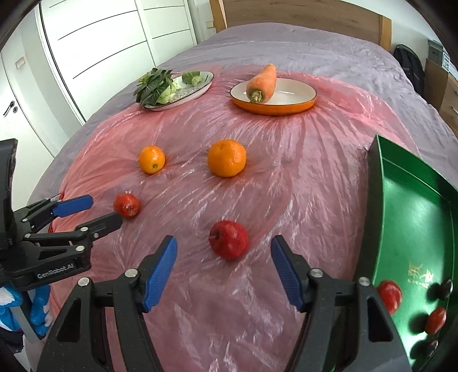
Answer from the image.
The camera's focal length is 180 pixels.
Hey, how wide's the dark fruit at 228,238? I'd put it at 3.3 cm.
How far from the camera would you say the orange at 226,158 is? I'd say 18.7 cm.
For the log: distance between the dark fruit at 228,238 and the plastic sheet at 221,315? Straight line: 6.4 cm.
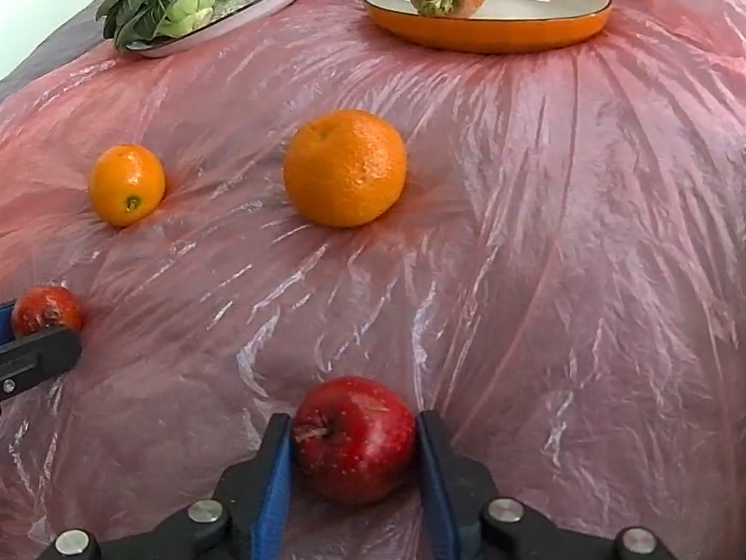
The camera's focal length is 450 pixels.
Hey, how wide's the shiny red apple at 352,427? I'd put it at 2.8 cm.
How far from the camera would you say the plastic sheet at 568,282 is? I'd say 12.0 cm.
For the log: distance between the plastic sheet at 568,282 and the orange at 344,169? Straight line: 7.9 cm.
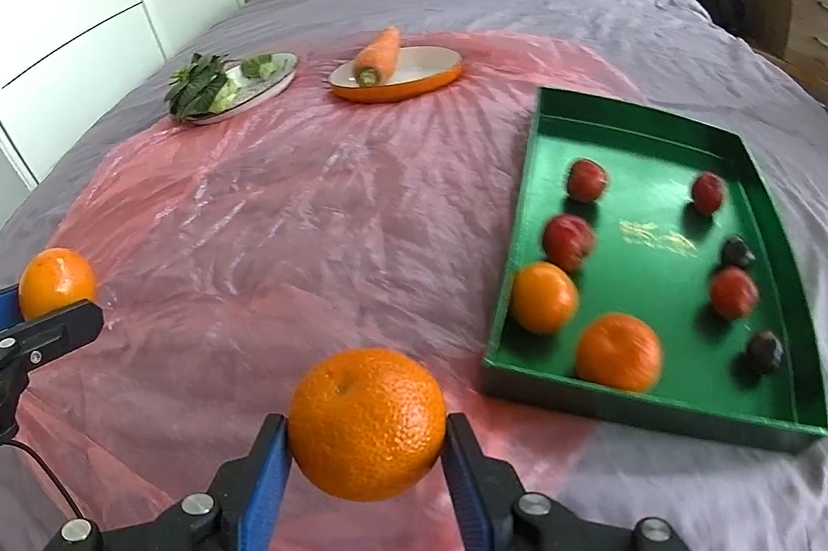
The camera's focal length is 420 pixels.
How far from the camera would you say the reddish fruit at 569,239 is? I'd say 22.6 cm.
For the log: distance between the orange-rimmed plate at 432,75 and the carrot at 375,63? Straight line: 6.9 cm.
